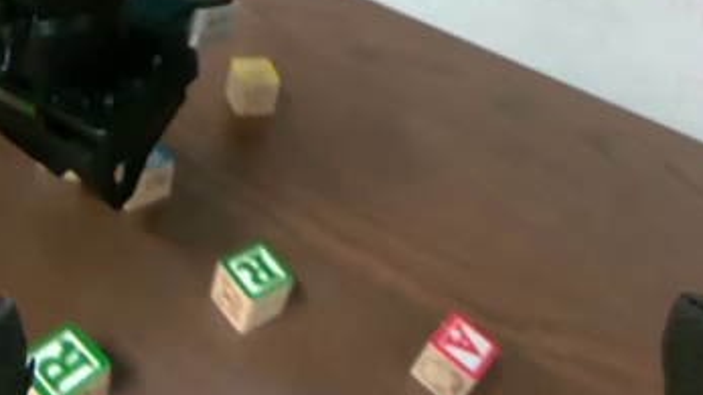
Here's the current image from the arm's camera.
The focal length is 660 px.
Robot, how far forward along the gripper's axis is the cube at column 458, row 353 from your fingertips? 19 cm
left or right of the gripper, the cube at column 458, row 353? Right
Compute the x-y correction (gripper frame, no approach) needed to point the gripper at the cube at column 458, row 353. Right 6 cm, down 19 cm
